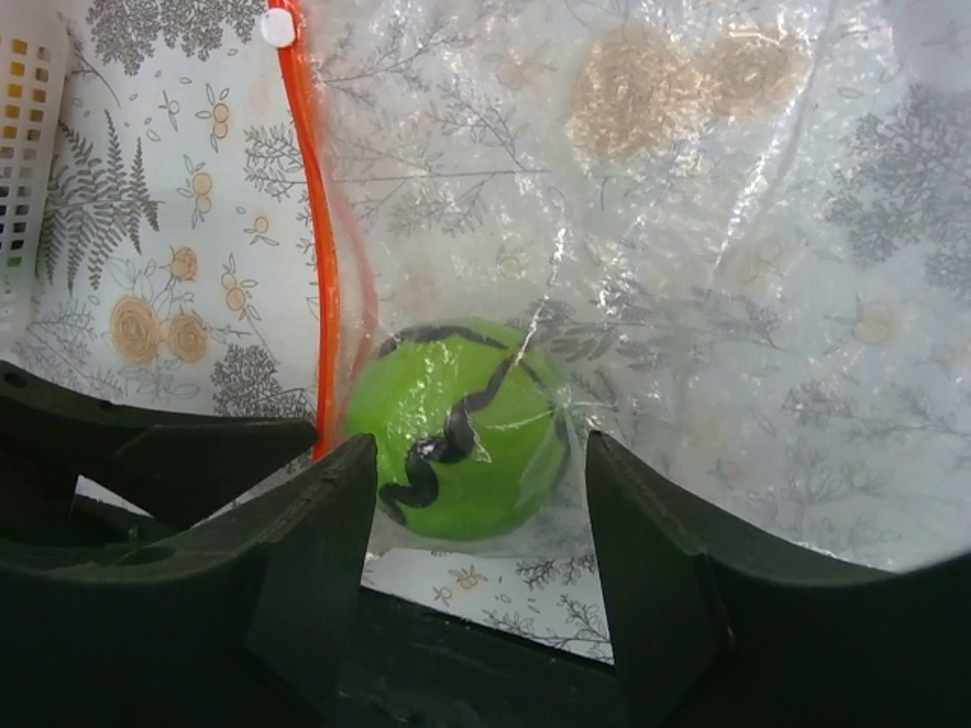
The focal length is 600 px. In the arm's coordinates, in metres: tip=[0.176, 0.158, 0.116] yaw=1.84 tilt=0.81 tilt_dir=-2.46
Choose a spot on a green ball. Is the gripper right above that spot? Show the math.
Green ball: at (457, 402)
Where the gripper would land: (541, 408)
Error right in the picture ≈ -0.023 m
Error up in the picture ≈ 0.003 m
Picture right, in the arm's axes = (cos(yaw), sin(yaw)) = (cos(1.84), sin(1.84)) = (-0.266, 0.964)
Picture up, in the arm's axes = (-sin(yaw), cos(yaw)) = (-0.964, -0.266)
Move = error right × picture right + error up × picture up = -0.023 × (-0.266, 0.964) + 0.003 × (-0.964, -0.266) = (0.003, -0.023) m
Target = tip + move = (0.176, 0.158) + (0.003, -0.023) = (0.179, 0.135) m
Distance to move = √(0.003² + (-0.023)²) = 0.023 m
Lined up (within 0.02 m)? 0.023 ≥ 0.02, so no
